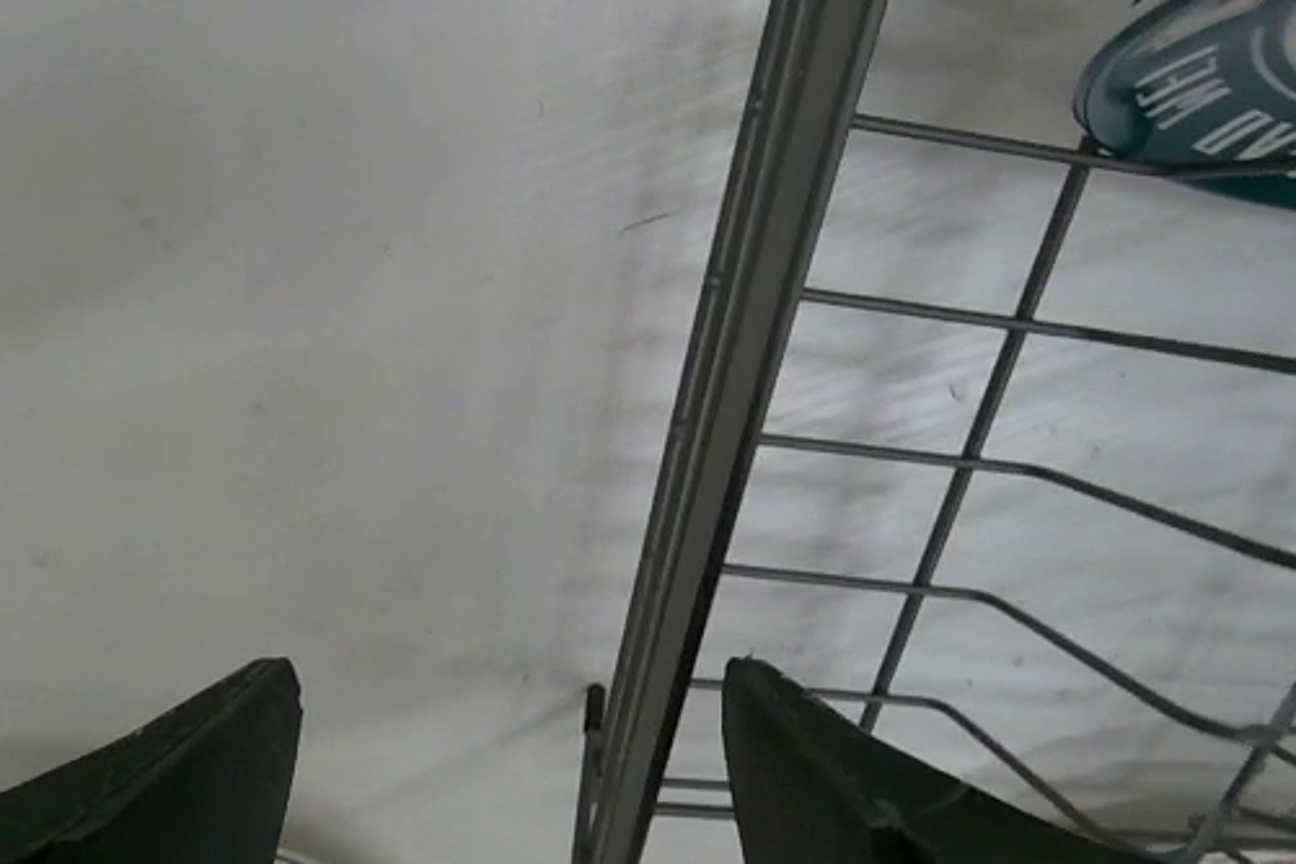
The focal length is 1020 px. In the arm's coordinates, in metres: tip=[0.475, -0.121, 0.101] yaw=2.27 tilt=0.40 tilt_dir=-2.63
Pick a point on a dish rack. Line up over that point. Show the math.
Dish rack: pixel (1245, 826)
Spot straight below the gripper: (486, 461)
Gap right in the image ≈ 0.226 m
Gap up in the image ≈ -0.131 m
Image right, in the arm's axes = (cos(yaw), sin(yaw)) = (cos(2.27), sin(2.27)) = (-0.644, 0.765)
Image up, in the arm's axes = (-sin(yaw), cos(yaw)) = (-0.765, -0.644)
Move = gap right × image right + gap up × image up = 0.226 × (-0.644, 0.765) + (-0.131) × (-0.765, -0.644) = (-0.045, 0.257) m
New position = tip + move = (0.475, -0.121) + (-0.045, 0.257) = (0.430, 0.136) m
Length of the move = √((-0.045)² + 0.257²) = 0.261 m
Lined up already (within 0.02 m)? 0.261 ≥ 0.02, so no
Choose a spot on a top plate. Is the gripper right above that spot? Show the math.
Top plate: pixel (1235, 68)
Spot straight below the gripper: (486, 461)
Gap right in the image ≈ 0.117 m
Gap up in the image ≈ 0.078 m
Image right, in the arm's axes = (cos(yaw), sin(yaw)) = (cos(2.27), sin(2.27)) = (-0.644, 0.765)
Image up, in the arm's axes = (-sin(yaw), cos(yaw)) = (-0.765, -0.644)
Move = gap right × image right + gap up × image up = 0.117 × (-0.644, 0.765) + 0.078 × (-0.765, -0.644) = (-0.135, 0.039) m
New position = tip + move = (0.475, -0.121) + (-0.135, 0.039) = (0.340, -0.082) m
Length of the move = √((-0.135)² + 0.039²) = 0.141 m
Lined up (within 0.02 m)? 0.141 ≥ 0.02, so no
